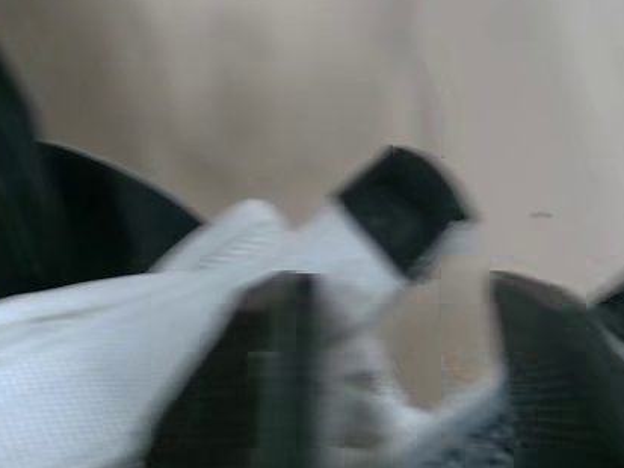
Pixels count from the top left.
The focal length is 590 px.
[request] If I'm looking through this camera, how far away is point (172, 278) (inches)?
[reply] Point (172, 278) sits about 3.7 inches away.
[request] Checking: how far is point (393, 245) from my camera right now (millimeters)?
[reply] Estimated at 94 millimeters.
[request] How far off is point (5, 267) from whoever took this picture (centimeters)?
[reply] The camera is 10.2 centimeters from point (5, 267).
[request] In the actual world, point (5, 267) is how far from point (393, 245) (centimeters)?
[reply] Around 6.5 centimeters, point to point.
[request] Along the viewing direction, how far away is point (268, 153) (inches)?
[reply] About 6.2 inches.
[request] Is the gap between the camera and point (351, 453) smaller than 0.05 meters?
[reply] No
